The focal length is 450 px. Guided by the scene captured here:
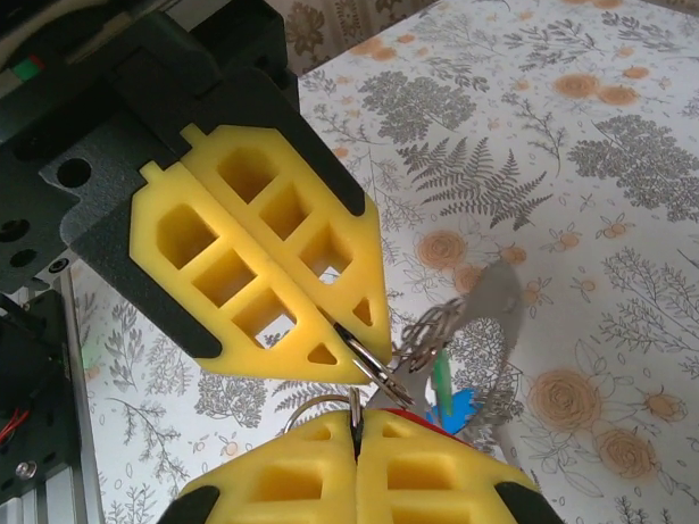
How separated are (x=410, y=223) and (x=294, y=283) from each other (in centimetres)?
31.3

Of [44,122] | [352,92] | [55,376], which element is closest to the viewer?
[44,122]

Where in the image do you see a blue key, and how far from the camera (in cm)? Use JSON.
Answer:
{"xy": [464, 408], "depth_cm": 29.1}

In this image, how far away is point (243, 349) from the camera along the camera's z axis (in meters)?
0.089

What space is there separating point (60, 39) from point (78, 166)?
0.099ft

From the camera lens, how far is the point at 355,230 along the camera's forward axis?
3.82 inches

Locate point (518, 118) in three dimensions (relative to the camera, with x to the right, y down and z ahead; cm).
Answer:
(16.8, -14.2, 43.9)

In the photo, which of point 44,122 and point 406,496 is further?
point 44,122

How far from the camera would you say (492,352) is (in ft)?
1.014

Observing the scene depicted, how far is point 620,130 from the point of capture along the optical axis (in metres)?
0.397

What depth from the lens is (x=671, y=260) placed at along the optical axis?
1.029 ft

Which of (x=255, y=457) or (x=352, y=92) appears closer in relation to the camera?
(x=255, y=457)

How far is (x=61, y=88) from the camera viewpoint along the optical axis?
0.084 m

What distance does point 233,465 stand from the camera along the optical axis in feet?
0.228

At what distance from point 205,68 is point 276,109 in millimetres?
16

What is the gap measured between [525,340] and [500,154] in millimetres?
192

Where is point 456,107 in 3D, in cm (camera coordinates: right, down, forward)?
(11.4, -16.5, 47.4)

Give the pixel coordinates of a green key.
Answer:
(440, 376)

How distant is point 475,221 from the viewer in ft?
1.244
